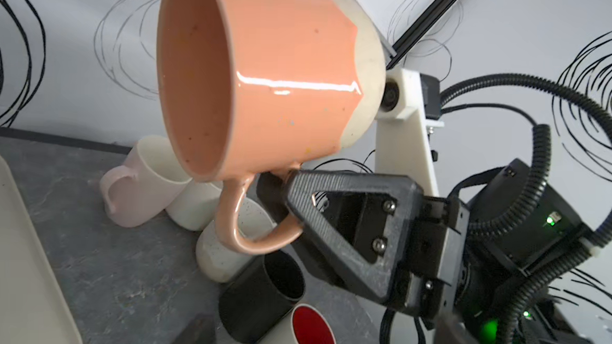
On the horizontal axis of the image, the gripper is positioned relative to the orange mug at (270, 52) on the right.
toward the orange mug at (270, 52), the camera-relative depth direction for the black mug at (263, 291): closer
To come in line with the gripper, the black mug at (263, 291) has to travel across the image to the right.
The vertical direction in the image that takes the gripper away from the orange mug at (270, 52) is down.
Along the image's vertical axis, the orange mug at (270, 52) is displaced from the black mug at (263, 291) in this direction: up.
